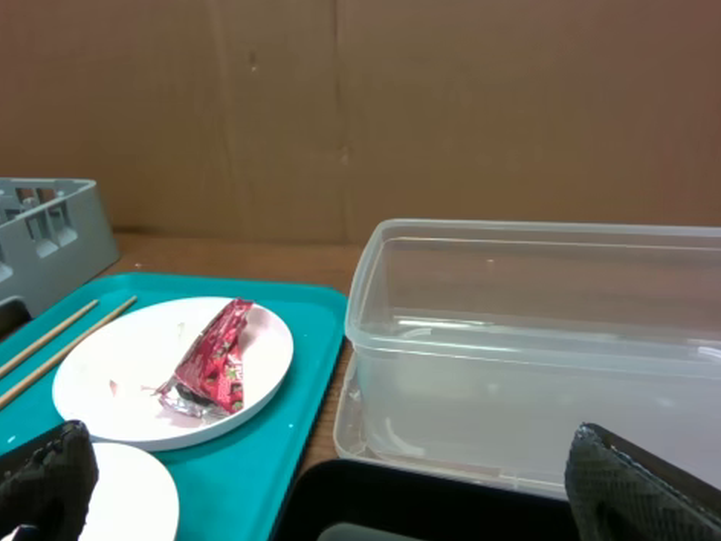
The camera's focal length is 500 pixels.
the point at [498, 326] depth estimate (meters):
0.455
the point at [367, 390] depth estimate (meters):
0.299
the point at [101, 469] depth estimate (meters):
0.273
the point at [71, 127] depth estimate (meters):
0.653
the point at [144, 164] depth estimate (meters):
0.657
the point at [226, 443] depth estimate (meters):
0.337
